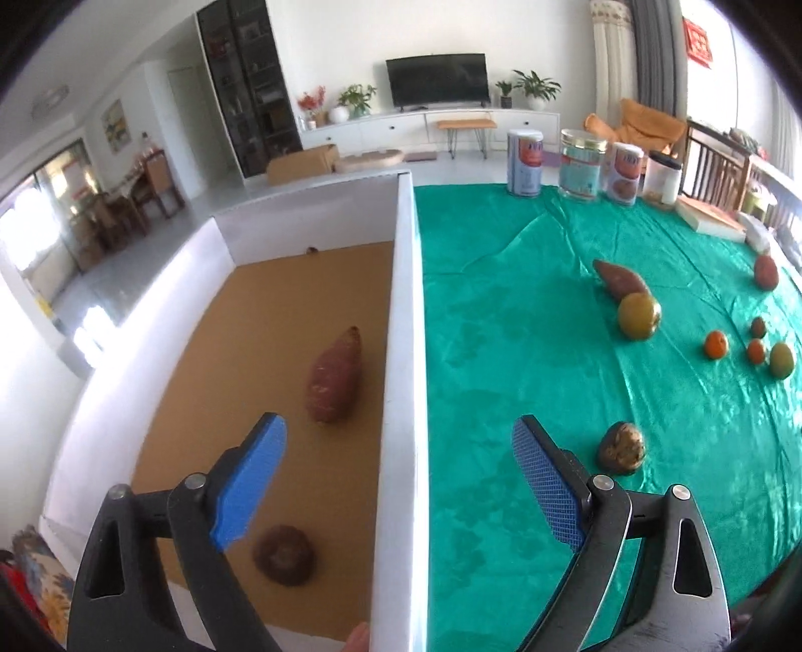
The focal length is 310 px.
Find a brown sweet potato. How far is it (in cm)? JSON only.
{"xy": [332, 385], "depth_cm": 21.5}
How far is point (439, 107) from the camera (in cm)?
216.0
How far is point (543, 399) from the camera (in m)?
0.216
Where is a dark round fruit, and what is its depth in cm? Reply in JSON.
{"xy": [282, 551], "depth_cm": 15.1}
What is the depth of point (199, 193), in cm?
317.0
